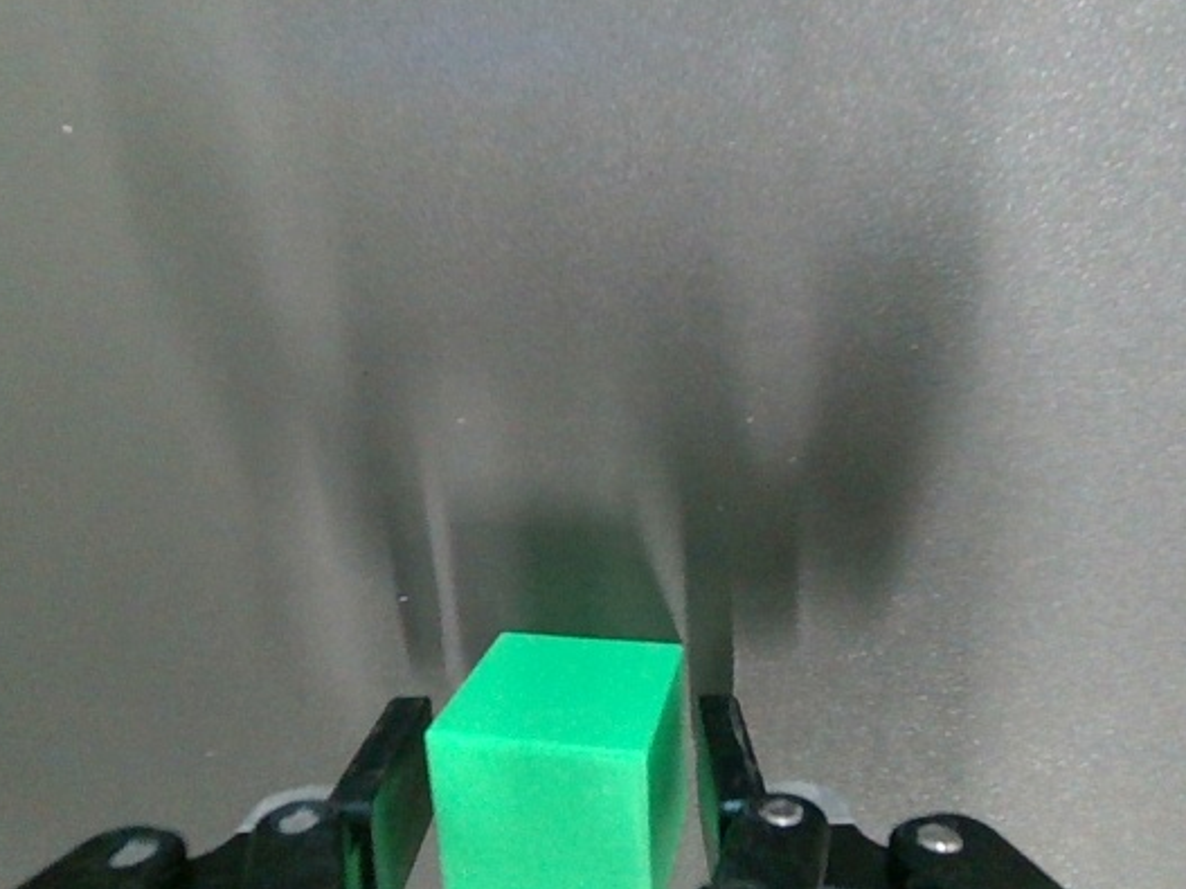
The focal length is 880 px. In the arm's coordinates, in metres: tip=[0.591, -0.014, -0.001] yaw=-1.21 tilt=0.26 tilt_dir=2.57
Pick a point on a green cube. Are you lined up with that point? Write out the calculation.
Green cube: pixel (559, 784)
Where the gripper would land: (564, 780)
Gap right in the image ≈ 0.008 m
Gap up in the image ≈ 0.021 m
Image right, in the arm's axes = (cos(yaw), sin(yaw)) = (cos(-1.21), sin(-1.21)) = (0.353, -0.936)
Image up, in the arm's axes = (-sin(yaw), cos(yaw)) = (0.936, 0.353)
Move = gap right * image right + gap up * image up = 0.008 * (0.353, -0.936) + 0.021 * (0.936, 0.353) = (0.022, 0.000) m
Goal = tip + move = (0.591, -0.014) + (0.022, 0.000) = (0.613, -0.014) m
Length of the move = sqrt(0.022^2 + 0.000^2) = 0.022 m
Lined up (within 0.02 m)? 0.022 >= 0.02, so no
